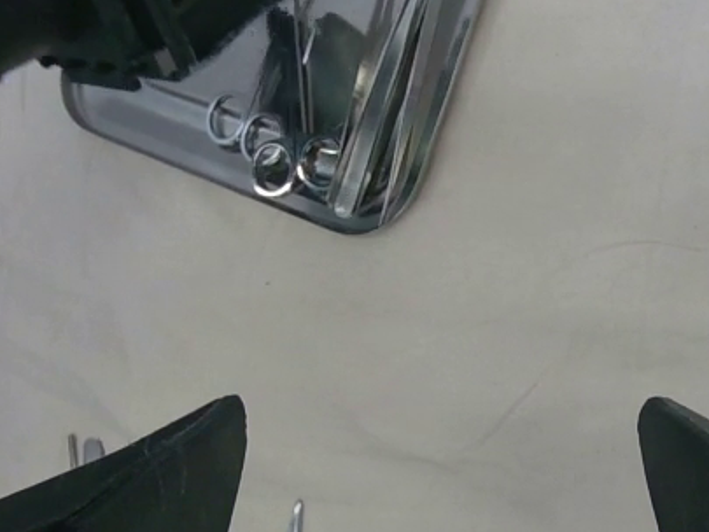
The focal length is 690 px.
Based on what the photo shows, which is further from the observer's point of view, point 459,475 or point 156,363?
point 156,363

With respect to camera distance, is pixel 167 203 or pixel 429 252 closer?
pixel 429 252

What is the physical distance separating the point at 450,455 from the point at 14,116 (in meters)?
0.357

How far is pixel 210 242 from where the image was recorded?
387mm

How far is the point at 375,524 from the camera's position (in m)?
0.327

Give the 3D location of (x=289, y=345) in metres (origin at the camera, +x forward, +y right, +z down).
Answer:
(0.357, -0.032, 0.041)

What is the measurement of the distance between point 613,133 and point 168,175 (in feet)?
0.800

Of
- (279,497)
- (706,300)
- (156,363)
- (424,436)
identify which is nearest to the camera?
(706,300)

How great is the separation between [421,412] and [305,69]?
6.96 inches

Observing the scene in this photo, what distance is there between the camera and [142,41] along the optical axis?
275 mm

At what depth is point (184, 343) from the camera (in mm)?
394

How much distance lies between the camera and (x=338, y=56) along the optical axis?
1.130 ft

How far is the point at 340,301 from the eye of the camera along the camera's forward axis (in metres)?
0.343

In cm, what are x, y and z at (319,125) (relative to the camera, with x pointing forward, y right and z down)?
(34.8, -1.6, -6.8)

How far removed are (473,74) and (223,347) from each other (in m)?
0.191

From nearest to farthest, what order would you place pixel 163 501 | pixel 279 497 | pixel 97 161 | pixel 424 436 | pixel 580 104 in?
pixel 163 501 < pixel 580 104 < pixel 424 436 < pixel 279 497 < pixel 97 161

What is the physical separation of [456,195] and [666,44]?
10.6 centimetres

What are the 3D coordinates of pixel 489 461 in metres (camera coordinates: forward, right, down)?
(0.299, 0.060, 0.088)

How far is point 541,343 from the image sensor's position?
289mm

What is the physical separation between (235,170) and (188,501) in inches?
10.83

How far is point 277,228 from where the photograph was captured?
36.4cm

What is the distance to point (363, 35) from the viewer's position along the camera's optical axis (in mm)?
338

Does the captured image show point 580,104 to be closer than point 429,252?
Yes
